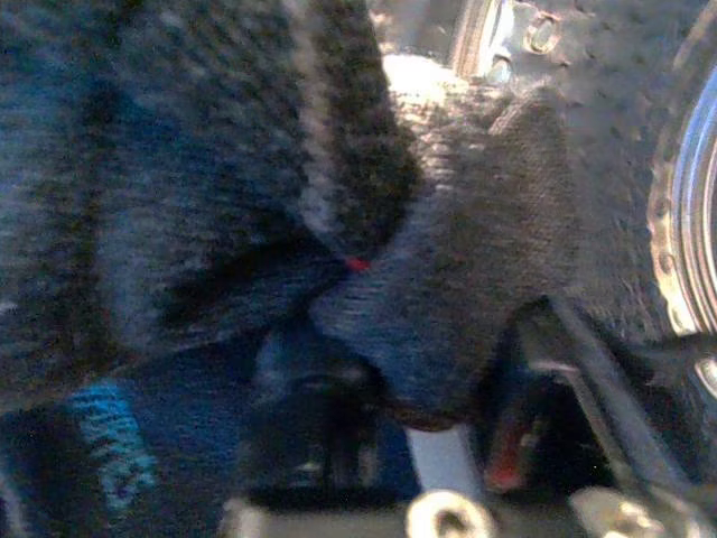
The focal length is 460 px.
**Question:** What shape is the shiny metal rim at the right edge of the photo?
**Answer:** Curved, like part of a circle

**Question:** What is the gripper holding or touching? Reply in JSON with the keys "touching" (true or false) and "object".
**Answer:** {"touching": true, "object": "grey knitted fabric"}

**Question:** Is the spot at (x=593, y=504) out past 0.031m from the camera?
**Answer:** yes

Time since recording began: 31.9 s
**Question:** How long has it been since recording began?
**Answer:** 31.9 s

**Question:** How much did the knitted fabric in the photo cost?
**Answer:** I can't tell the price of the knitted fabric from a photo.

